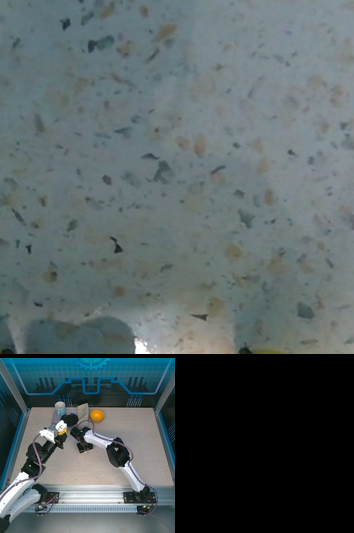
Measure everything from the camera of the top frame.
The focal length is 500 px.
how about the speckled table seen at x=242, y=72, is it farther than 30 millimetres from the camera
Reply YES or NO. YES
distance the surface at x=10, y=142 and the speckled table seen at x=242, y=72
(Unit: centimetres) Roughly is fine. 4 centimetres
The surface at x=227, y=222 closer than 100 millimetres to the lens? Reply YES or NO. YES
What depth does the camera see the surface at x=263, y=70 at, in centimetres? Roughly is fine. 8 centimetres
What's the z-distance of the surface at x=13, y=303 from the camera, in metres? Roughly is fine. 0.08 metres
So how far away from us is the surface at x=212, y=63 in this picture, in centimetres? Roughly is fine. 8 centimetres
